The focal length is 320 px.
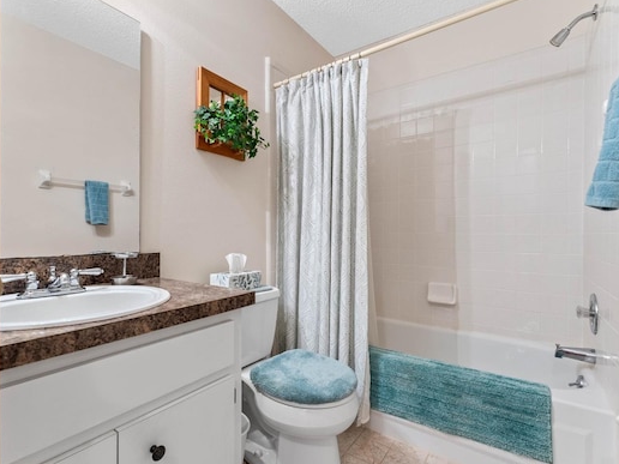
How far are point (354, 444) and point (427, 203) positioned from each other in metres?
1.53

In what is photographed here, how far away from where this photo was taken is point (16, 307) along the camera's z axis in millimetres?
820

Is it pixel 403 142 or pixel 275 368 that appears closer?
pixel 275 368

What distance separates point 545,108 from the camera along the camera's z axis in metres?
1.92

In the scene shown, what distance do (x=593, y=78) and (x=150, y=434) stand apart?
7.46 feet

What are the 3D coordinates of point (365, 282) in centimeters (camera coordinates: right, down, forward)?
(27, 25, 161)

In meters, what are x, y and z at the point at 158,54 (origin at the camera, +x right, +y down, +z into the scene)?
(-0.65, -0.76, 1.34)

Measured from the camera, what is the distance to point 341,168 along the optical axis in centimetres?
167

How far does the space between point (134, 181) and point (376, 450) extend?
1643 mm

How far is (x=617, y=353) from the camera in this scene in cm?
111

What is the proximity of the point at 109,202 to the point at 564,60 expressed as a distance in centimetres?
243

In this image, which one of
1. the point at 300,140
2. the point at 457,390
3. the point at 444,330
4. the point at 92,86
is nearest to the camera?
the point at 92,86

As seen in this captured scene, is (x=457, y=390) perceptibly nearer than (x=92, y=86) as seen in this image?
No

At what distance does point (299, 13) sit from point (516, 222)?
1845 millimetres

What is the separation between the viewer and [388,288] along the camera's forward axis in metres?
2.41

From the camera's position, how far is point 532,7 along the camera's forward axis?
6.40 ft

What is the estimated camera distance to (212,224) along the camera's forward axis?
1585mm

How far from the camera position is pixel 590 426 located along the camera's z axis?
1.25m

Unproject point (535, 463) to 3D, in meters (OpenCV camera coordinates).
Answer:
(0.90, 0.93, 1.35)

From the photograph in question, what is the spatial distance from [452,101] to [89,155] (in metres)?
2.12

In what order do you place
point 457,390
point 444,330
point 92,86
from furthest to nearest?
1. point 444,330
2. point 457,390
3. point 92,86

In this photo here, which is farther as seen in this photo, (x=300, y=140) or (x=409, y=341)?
(x=409, y=341)

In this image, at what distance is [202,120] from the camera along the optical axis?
145 cm
